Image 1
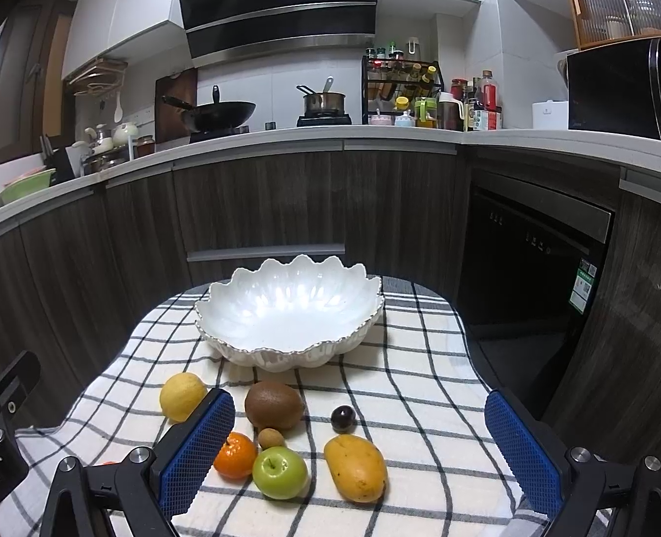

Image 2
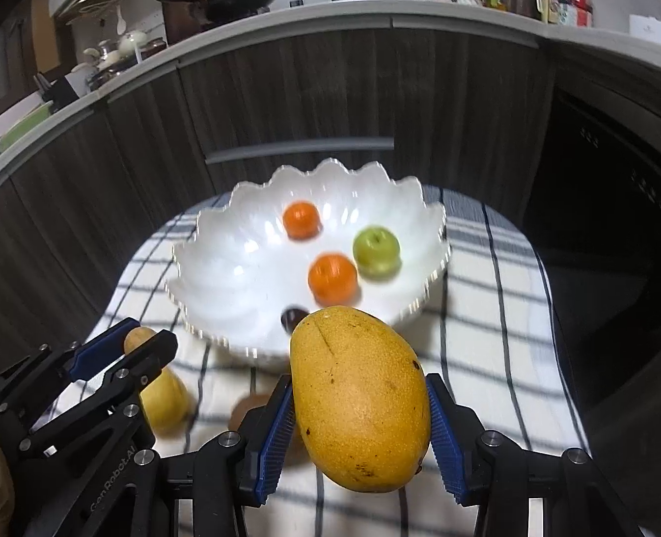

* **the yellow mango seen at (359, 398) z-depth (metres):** 0.09
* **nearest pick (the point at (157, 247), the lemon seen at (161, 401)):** lemon seen at (161, 401)
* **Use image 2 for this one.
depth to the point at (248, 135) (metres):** 0.81
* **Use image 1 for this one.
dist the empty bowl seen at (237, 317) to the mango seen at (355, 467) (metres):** 0.34
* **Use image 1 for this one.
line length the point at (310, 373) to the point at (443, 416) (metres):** 0.18
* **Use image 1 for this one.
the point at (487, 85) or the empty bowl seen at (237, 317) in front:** empty bowl seen at (237, 317)
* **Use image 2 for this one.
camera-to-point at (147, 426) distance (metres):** 0.08
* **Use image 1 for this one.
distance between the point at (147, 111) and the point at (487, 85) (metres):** 1.66
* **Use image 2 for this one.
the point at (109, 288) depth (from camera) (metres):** 0.91
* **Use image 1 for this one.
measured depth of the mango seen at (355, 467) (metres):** 0.21
